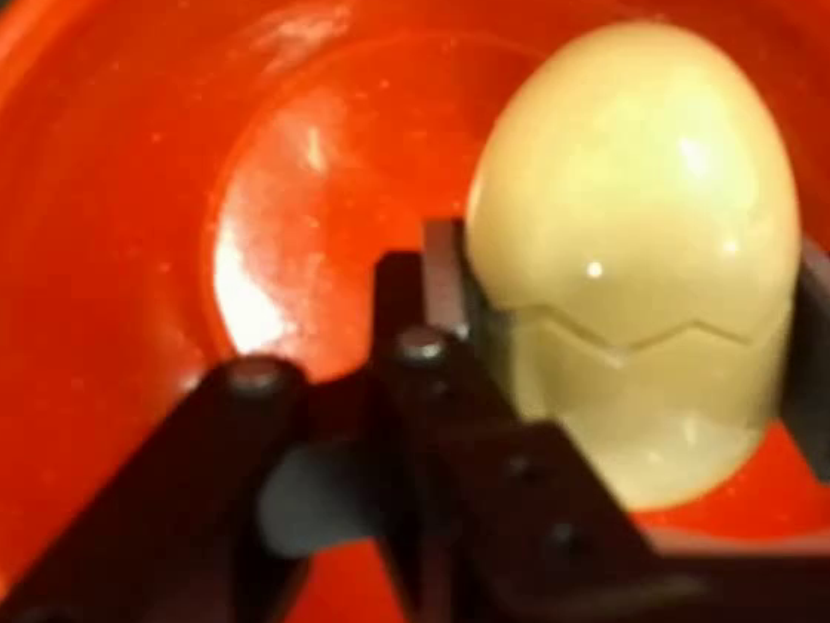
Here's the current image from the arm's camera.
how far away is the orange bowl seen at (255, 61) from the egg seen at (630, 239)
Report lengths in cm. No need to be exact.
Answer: 8
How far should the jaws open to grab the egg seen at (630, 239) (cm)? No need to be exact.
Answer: 4
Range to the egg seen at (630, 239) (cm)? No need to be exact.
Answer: 14
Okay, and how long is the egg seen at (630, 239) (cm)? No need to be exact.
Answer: 6
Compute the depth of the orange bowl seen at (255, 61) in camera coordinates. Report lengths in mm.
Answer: 194
